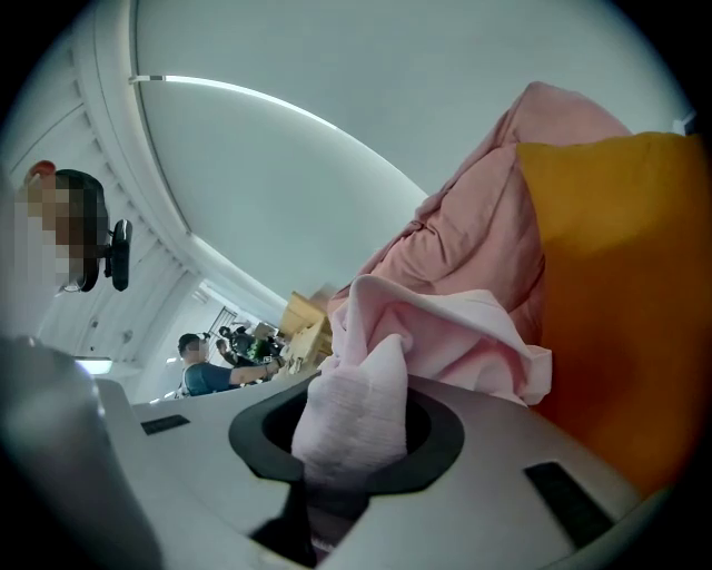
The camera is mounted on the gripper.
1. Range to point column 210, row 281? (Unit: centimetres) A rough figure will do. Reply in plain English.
Point column 210, row 281 is at a depth of 203 cm.
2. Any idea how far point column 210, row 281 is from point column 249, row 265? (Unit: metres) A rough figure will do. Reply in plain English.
The estimated distance from point column 249, row 265 to point column 210, row 281 is 1.29 m.
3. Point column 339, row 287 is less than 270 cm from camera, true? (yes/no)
yes
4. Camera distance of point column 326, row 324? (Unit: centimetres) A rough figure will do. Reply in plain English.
From the lens, point column 326, row 324 is about 109 cm away.
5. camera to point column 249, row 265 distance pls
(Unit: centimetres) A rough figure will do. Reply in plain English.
The camera sees point column 249, row 265 at a depth of 143 cm.
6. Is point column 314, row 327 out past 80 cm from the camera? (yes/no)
yes
